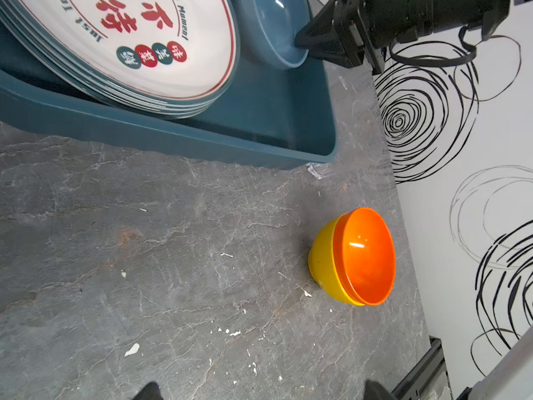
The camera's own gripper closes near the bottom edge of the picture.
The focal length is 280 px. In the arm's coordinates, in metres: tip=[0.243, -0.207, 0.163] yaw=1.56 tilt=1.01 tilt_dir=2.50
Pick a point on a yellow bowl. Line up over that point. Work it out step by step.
Yellow bowl: at (322, 253)
Where the gripper would land: (110, 357)
Gap right in the image ≈ 0.212 m
Gap up in the image ≈ 0.095 m
Image right, in the arm's axes = (cos(yaw), sin(yaw)) = (cos(1.56), sin(1.56)) = (0.011, 1.000)
Image up, in the arm's axes = (-sin(yaw), cos(yaw)) = (-1.000, 0.011)
Move = gap right * image right + gap up * image up = 0.212 * (0.011, 1.000) + 0.095 * (-1.000, 0.011) = (-0.093, 0.213) m
New position = tip + move = (0.243, -0.207) + (-0.093, 0.213) = (0.150, 0.006) m
Length of the move = sqrt((-0.093)^2 + 0.213^2) = 0.232 m
Already lined up (within 0.02 m)? 0.232 >= 0.02, so no
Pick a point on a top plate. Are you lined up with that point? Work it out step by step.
Top plate: at (148, 31)
Where the gripper would land: (110, 357)
Gap right in the image ≈ -0.013 m (measured in the arm's xy plane; from this camera angle, the point appears right of the landing spot)
Gap up in the image ≈ 0.247 m
Image right, in the arm's axes = (cos(yaw), sin(yaw)) = (cos(1.56), sin(1.56)) = (0.011, 1.000)
Image up, in the arm's axes = (-sin(yaw), cos(yaw)) = (-1.000, 0.011)
Move = gap right * image right + gap up * image up = -0.013 * (0.011, 1.000) + 0.247 * (-1.000, 0.011) = (-0.247, -0.010) m
New position = tip + move = (0.243, -0.207) + (-0.247, -0.010) = (-0.004, -0.217) m
Length of the move = sqrt((-0.247)^2 + (-0.010)^2) = 0.247 m
Lined up (within 0.02 m)? 0.247 >= 0.02, so no
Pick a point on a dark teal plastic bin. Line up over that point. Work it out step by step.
Dark teal plastic bin: at (268, 125)
Where the gripper would land: (110, 357)
Gap right in the image ≈ 0.156 m
Gap up in the image ≈ 0.255 m
Image right, in the arm's axes = (cos(yaw), sin(yaw)) = (cos(1.56), sin(1.56)) = (0.011, 1.000)
Image up, in the arm's axes = (-sin(yaw), cos(yaw)) = (-1.000, 0.011)
Move = gap right * image right + gap up * image up = 0.156 * (0.011, 1.000) + 0.255 * (-1.000, 0.011) = (-0.253, 0.159) m
New position = tip + move = (0.243, -0.207) + (-0.253, 0.159) = (-0.010, -0.048) m
Length of the move = sqrt((-0.253)^2 + 0.159^2) = 0.299 m
Already lined up (within 0.02 m)? 0.299 >= 0.02, so no
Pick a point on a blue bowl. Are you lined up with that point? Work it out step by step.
Blue bowl: at (271, 4)
Where the gripper would land: (110, 357)
Gap right in the image ≈ 0.116 m
Gap up in the image ≈ 0.372 m
Image right, in the arm's axes = (cos(yaw), sin(yaw)) = (cos(1.56), sin(1.56)) = (0.011, 1.000)
Image up, in the arm's axes = (-sin(yaw), cos(yaw)) = (-1.000, 0.011)
Move = gap right * image right + gap up * image up = 0.116 * (0.011, 1.000) + 0.372 * (-1.000, 0.011) = (-0.371, 0.120) m
New position = tip + move = (0.243, -0.207) + (-0.371, 0.120) = (-0.128, -0.087) m
Length of the move = sqrt((-0.371)^2 + 0.120^2) = 0.390 m
Lined up (within 0.02 m)? 0.390 >= 0.02, so no
